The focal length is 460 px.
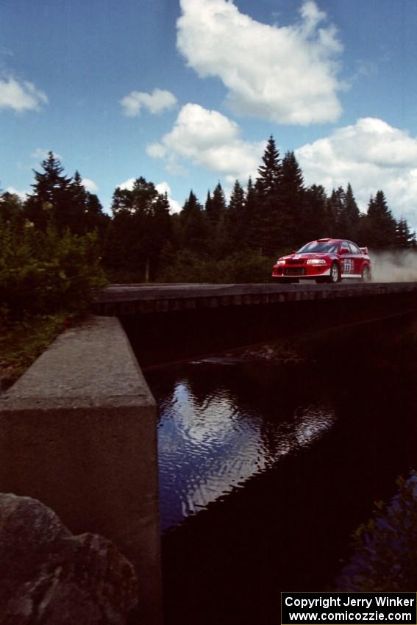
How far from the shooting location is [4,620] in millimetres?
2217

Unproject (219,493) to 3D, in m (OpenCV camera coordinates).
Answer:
(0.27, 4.47, 11.27)

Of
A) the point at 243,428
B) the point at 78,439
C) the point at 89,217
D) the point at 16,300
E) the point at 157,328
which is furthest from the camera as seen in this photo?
the point at 89,217

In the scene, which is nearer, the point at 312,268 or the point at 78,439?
the point at 78,439

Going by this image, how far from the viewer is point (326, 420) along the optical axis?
17.7 meters

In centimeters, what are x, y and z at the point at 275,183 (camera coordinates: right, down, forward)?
(904, -1743, 6156)

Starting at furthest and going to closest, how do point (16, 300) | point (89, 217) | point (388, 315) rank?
point (89, 217) > point (388, 315) > point (16, 300)

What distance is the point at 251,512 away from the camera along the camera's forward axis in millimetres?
10555

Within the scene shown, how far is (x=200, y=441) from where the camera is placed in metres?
14.6

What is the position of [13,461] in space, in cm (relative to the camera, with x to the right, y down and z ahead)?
(-120, 92, 281)

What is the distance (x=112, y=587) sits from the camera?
102 inches

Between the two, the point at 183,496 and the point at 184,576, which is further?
the point at 183,496

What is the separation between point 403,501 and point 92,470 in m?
3.38

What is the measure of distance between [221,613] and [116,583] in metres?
5.27

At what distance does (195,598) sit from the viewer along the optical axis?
733cm

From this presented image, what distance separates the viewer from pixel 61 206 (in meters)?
55.8

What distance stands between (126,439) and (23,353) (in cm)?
278

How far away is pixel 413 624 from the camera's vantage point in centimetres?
367

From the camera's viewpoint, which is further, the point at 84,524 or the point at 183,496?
the point at 183,496

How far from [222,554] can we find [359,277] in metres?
14.2

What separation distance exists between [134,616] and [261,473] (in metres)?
10.4

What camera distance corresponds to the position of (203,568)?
8.27m

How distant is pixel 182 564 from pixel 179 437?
258 inches
